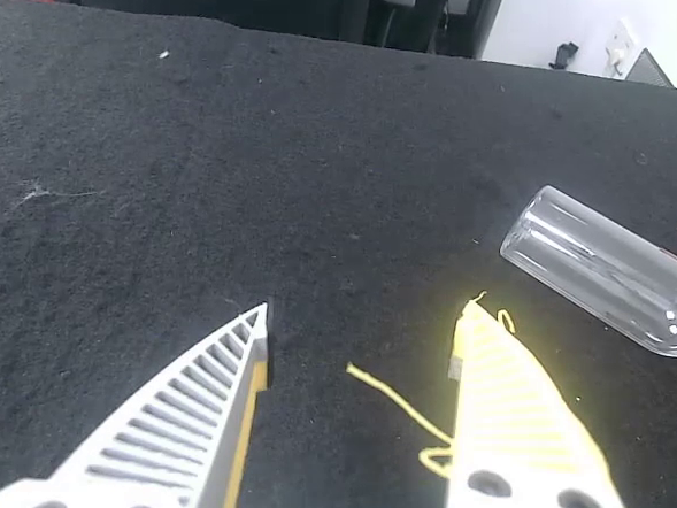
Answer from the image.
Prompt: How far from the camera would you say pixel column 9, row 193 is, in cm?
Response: 26.1 cm

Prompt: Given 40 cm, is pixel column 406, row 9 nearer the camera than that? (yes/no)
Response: no

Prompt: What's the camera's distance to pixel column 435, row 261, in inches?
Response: 10.6 in

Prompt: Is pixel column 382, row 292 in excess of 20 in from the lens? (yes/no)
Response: no

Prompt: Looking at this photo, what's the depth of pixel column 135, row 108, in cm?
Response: 31.8 cm

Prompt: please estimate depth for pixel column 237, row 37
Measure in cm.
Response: 38.8 cm

